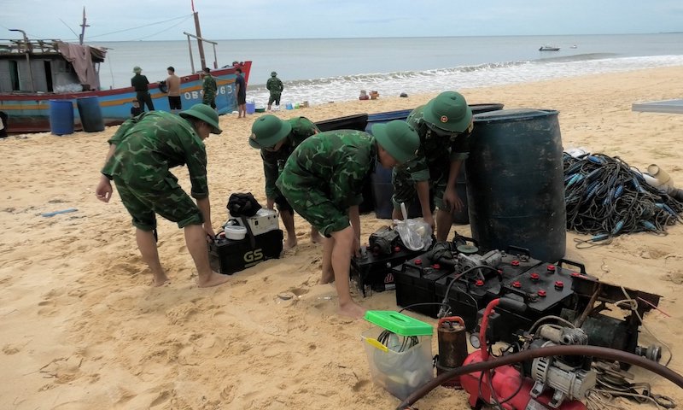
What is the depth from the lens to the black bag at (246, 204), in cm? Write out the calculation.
Edges: (226, 207), (262, 207)
True size across the view ≈ 31.2 cm
Size in the image = 262 − 226 = 36 px
Focal length ≈ 490 px
Distance = focal length × true size / size in the image = 490 × 31.2 / 36 = 424.7 cm
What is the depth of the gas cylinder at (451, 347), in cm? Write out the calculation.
Edges: (453, 315), (450, 387)
True size across the view ≈ 35.0 cm
Size in the image = √((453 − 450)² + (387 − 315)²) = 72 px
Distance = focal length × true size / size in the image = 490 × 35.0 / 72 = 238.2 cm
